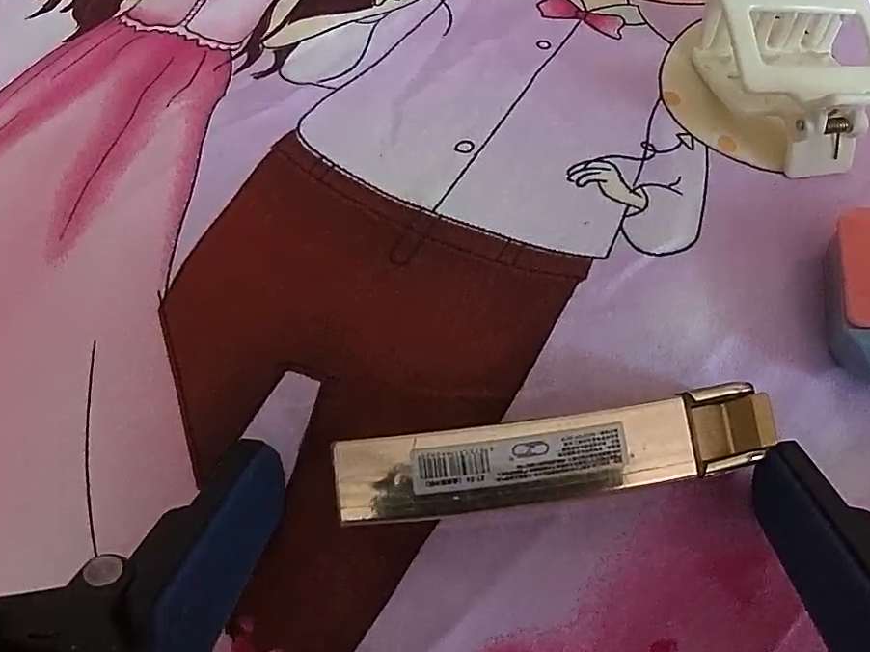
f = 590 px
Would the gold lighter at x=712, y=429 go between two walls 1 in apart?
yes
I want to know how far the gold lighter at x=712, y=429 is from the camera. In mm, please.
100 mm
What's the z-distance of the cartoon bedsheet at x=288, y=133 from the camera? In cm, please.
14 cm
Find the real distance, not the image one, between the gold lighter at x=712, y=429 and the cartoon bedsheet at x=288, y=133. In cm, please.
12 cm
